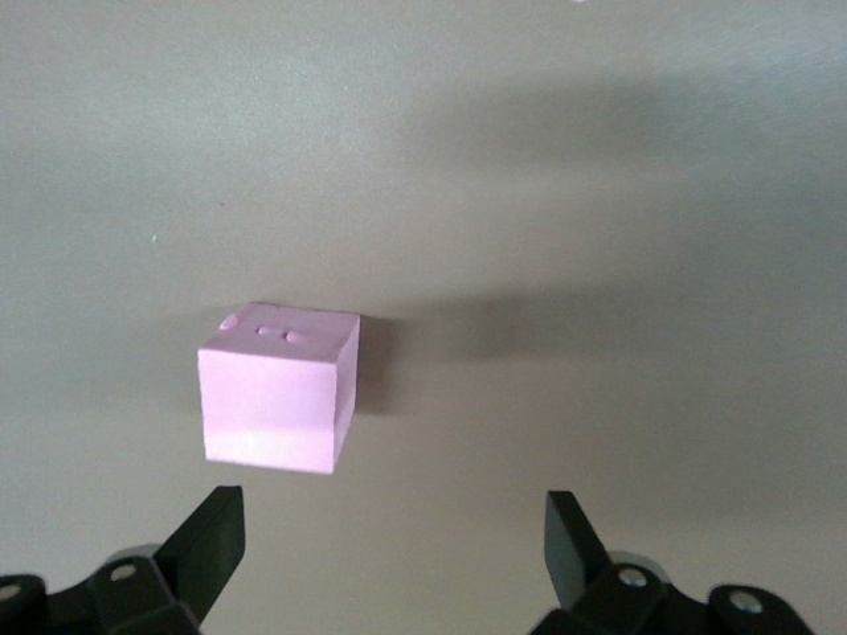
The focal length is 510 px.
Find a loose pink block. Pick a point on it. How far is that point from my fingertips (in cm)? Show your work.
Where the fingertips would meet: pixel (395, 517), depth ≈ 16.4 cm
Loose pink block: pixel (278, 390), depth ≈ 23.0 cm
Ahead = object depth - fingertip depth = 23.0 - 16.4 = 6.6 cm
Right of the fingertips ≈ -5.7 cm
Down from the fingertips ≈ -3.2 cm
Total distance = √(ahead² + right² + down²) = √(6.6² + (-5.7)² + (-3.2)²) = 9.3 cm
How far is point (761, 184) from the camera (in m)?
0.241
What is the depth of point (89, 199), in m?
0.262
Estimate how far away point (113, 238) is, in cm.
26.9
